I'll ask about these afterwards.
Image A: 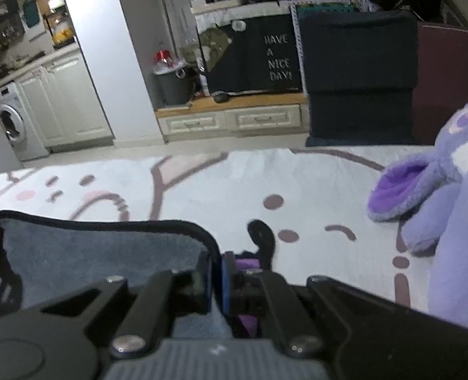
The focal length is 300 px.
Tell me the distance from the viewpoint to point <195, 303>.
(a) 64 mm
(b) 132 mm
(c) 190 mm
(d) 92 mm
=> (d) 92 mm
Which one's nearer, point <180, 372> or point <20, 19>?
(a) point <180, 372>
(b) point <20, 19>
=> (a) point <180, 372>
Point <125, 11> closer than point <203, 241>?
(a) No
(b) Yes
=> (a) No
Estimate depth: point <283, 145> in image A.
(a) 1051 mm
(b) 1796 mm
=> (b) 1796 mm
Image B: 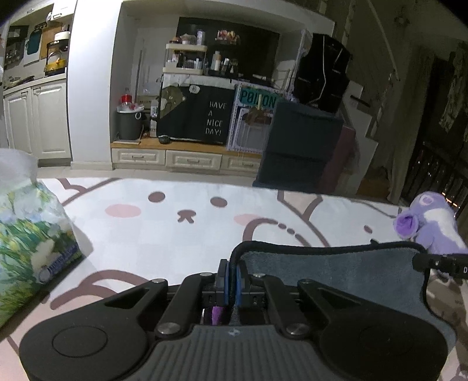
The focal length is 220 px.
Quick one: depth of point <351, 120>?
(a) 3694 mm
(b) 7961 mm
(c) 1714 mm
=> (c) 1714 mm
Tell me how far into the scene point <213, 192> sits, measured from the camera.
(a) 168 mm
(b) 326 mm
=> (b) 326 mm
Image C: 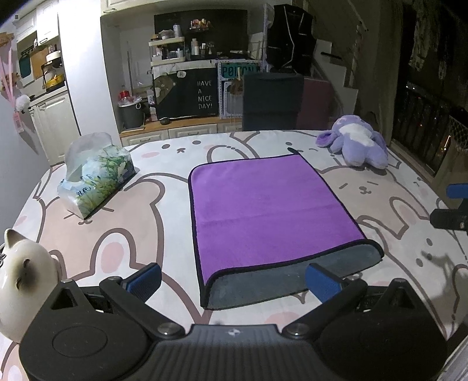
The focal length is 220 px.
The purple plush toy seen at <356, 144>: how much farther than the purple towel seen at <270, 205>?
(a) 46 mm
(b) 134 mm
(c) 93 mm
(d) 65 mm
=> (c) 93 mm
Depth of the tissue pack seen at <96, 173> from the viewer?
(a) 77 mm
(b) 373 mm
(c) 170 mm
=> (b) 373 mm
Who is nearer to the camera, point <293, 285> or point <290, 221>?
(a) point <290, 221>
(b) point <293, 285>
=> (b) point <293, 285>
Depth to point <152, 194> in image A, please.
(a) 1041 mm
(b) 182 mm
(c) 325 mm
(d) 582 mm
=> (c) 325 mm
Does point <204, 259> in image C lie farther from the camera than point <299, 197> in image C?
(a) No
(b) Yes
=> (a) No
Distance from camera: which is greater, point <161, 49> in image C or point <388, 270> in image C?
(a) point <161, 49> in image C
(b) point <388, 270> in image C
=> (a) point <161, 49> in image C
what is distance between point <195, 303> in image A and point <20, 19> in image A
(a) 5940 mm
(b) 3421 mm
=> (b) 3421 mm
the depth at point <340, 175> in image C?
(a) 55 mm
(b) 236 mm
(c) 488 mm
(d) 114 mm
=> (c) 488 mm
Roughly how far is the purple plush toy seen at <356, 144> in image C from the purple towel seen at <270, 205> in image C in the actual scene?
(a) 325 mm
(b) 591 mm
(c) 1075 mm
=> (a) 325 mm
